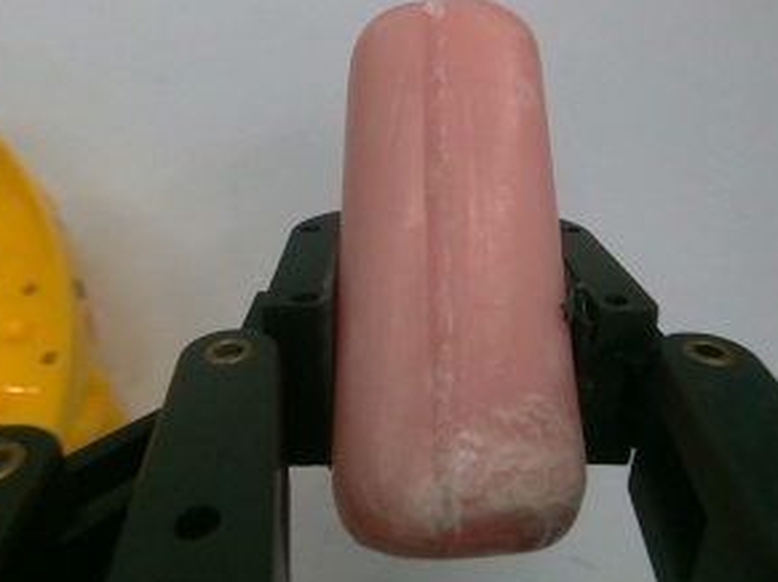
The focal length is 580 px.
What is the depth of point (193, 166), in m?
0.223
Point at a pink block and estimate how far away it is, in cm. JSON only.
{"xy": [458, 436], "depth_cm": 7.2}
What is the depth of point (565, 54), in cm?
27.3
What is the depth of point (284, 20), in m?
0.264
